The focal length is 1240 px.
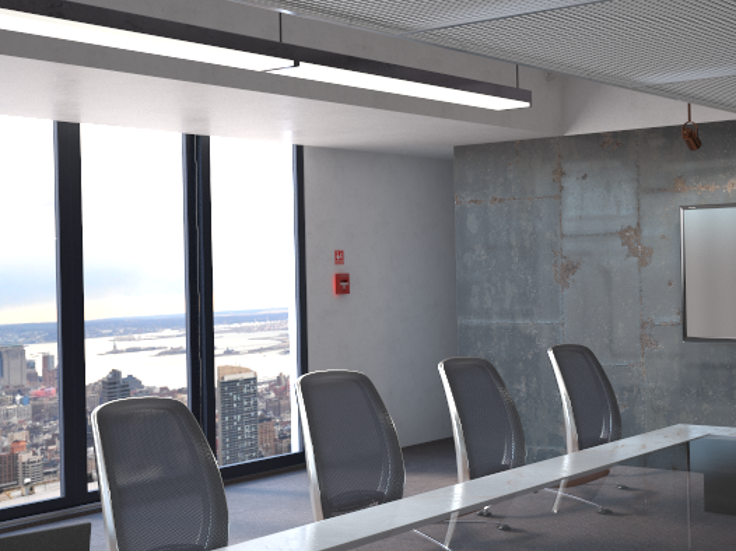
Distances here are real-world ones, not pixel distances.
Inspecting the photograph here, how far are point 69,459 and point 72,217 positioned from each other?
5.19ft

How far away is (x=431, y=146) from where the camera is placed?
997cm

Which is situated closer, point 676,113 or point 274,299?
point 676,113

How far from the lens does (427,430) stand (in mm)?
11160

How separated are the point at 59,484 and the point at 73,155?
215cm

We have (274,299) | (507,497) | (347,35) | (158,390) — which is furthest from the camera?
(274,299)

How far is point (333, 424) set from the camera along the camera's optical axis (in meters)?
4.75

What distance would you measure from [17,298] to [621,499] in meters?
4.70

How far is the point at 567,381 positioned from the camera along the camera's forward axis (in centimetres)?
602

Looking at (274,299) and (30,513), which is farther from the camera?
(274,299)

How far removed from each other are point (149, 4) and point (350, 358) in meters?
4.75

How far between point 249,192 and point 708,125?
3.39m

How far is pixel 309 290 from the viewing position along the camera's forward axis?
32.5 ft

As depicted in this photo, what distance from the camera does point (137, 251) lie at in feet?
28.2

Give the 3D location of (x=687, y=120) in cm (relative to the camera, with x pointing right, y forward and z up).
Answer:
(226, 880, 110)

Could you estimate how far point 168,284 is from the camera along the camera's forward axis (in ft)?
29.0

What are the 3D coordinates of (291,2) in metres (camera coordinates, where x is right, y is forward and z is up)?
(-0.21, 3.44, 0.76)

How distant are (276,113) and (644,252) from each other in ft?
9.88

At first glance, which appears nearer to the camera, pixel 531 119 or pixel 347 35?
pixel 347 35

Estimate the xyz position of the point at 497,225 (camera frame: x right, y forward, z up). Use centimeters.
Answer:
(102, 978, 39)

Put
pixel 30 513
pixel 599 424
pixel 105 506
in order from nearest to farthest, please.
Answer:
pixel 105 506 → pixel 599 424 → pixel 30 513

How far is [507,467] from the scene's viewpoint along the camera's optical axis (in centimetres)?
546

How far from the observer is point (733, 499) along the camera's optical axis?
4.27m
